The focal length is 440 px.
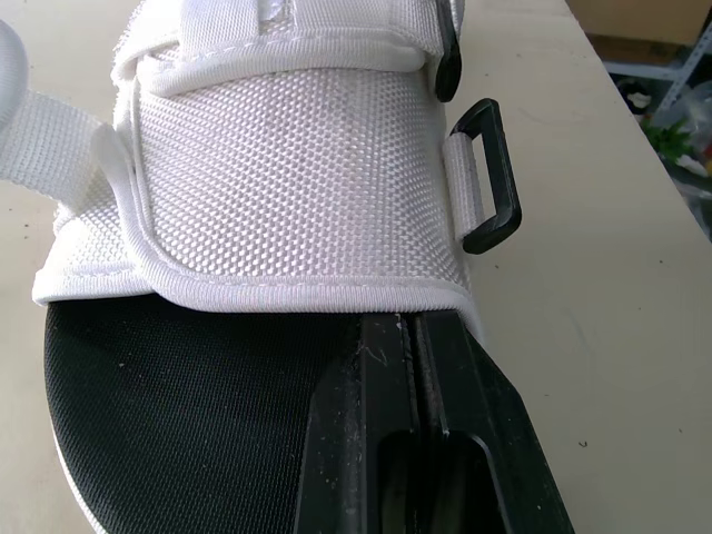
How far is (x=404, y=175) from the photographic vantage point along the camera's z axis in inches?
3.67

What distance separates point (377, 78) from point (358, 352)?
0.063m

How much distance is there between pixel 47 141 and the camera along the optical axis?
0.094 metres

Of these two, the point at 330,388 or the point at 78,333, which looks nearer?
the point at 330,388

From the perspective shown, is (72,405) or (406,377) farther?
(72,405)

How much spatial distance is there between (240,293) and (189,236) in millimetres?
17

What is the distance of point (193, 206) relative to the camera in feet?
0.291

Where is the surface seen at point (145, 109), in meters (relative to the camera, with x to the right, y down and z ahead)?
(-0.050, -0.036, 0.103)

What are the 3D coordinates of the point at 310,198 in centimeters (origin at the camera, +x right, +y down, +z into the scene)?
(-0.9, -1.3, 8.6)

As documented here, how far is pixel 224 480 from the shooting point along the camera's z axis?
8.3cm

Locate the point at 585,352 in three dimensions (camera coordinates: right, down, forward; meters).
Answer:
(0.066, 0.025, 0.126)

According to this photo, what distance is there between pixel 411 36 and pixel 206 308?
0.243 ft

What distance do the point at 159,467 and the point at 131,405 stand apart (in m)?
0.015

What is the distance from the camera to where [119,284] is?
0.091 meters

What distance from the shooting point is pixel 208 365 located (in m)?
0.092

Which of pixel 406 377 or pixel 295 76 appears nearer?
pixel 406 377

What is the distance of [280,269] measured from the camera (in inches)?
3.14

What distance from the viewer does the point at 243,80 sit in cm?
9.7

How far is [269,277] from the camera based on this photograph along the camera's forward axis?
79mm

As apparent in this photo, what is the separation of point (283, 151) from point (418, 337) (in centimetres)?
4.7

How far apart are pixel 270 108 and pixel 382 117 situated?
0.024m
